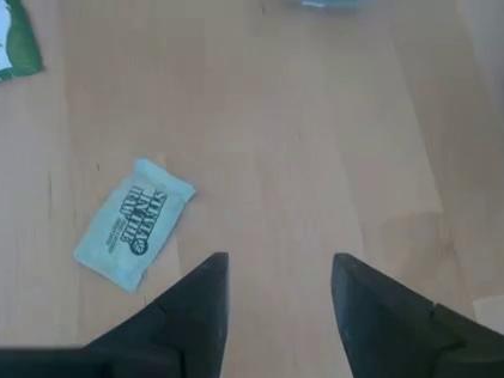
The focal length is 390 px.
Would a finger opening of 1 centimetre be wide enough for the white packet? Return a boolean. false
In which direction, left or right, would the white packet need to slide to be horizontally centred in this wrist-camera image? right
